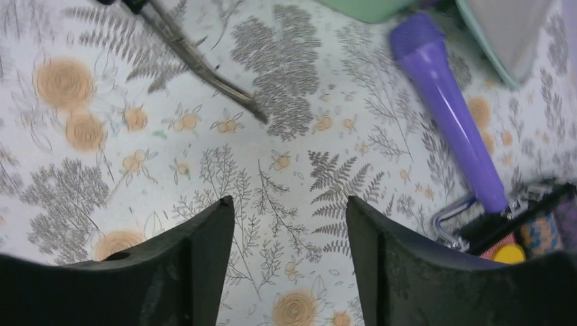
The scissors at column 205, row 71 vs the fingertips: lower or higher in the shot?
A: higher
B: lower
A
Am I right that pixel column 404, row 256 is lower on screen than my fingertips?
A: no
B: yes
B
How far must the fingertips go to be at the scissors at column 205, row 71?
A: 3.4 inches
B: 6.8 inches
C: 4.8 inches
B
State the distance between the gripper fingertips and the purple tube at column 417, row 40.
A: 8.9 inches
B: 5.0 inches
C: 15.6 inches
A
